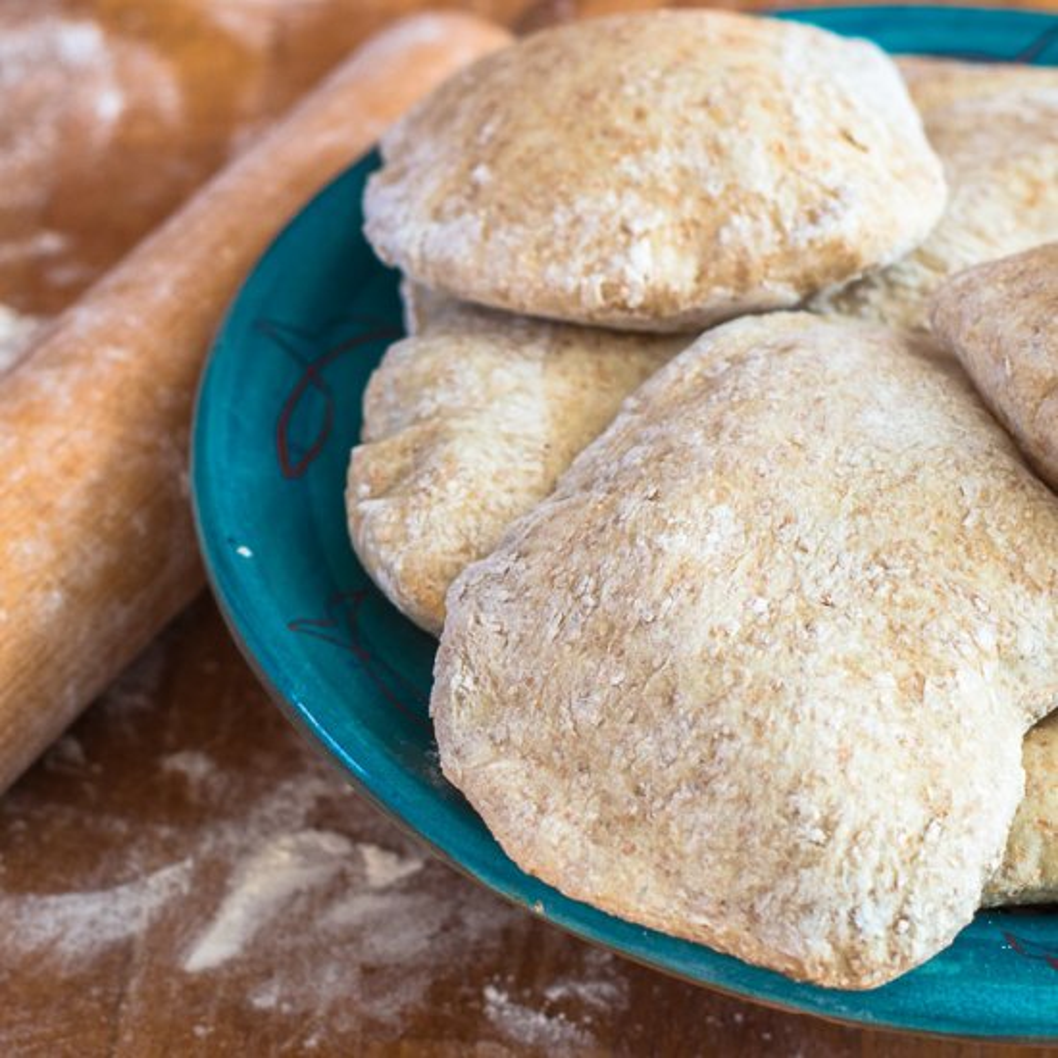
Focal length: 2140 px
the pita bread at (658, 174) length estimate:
13.5cm
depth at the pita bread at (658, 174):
50.5cm
